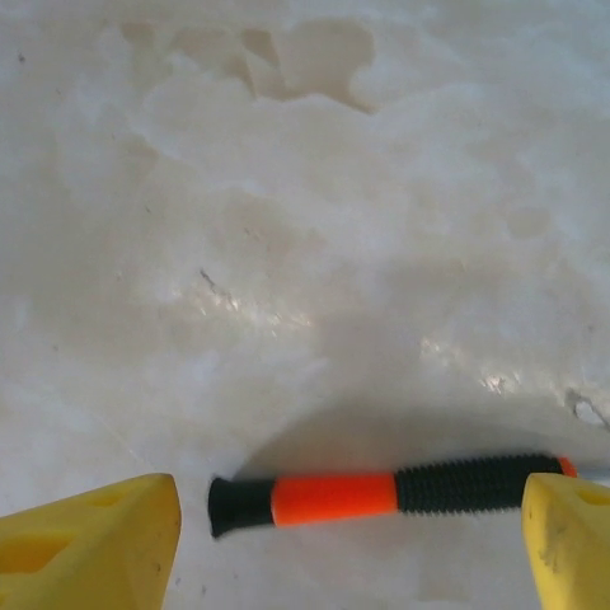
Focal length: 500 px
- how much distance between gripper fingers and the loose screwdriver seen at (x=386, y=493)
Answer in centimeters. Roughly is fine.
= 5
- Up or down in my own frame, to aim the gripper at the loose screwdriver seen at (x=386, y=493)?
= down
